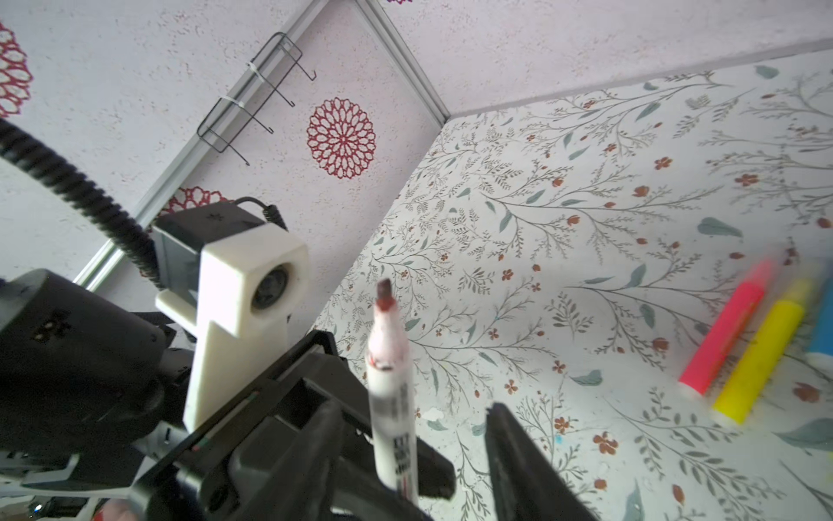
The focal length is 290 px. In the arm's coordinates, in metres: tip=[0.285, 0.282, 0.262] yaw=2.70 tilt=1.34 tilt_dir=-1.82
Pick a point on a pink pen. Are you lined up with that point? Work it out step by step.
Pink pen: at (701, 371)
Spot straight below the gripper: (410, 419)
Error right in the picture ≈ 0.102 m
Error up in the picture ≈ 0.067 m
Picture right, in the arm's axes = (cos(yaw), sin(yaw)) = (cos(2.70), sin(2.70)) = (-0.904, 0.427)
Picture up, in the arm's axes = (-sin(yaw), cos(yaw)) = (-0.427, -0.904)
Move = error right × picture right + error up × picture up = 0.102 × (-0.904, 0.427) + 0.067 × (-0.427, -0.904) = (-0.121, -0.017) m
Target = tip + move = (0.285, 0.282) + (-0.121, -0.017) = (0.164, 0.265) m
Distance to move = √((-0.121)² + (-0.017)²) = 0.122 m
Lined up (within 0.02 m)? 0.122 ≥ 0.02, so no
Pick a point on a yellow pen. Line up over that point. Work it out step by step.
Yellow pen: at (756, 366)
Spot straight below the gripper: (410, 419)
Error right in the picture ≈ 0.132 m
Error up in the picture ≈ 0.062 m
Picture right, in the arm's axes = (cos(yaw), sin(yaw)) = (cos(2.70), sin(2.70)) = (-0.904, 0.427)
Picture up, in the arm's axes = (-sin(yaw), cos(yaw)) = (-0.427, -0.904)
Move = error right × picture right + error up × picture up = 0.132 × (-0.904, 0.427) + 0.062 × (-0.427, -0.904) = (-0.146, 0.000) m
Target = tip + move = (0.285, 0.282) + (-0.146, 0.000) = (0.139, 0.282) m
Distance to move = √((-0.146)² + 0.000²) = 0.146 m
Lined up before moving (within 0.02 m)? 0.146 ≥ 0.02, so no
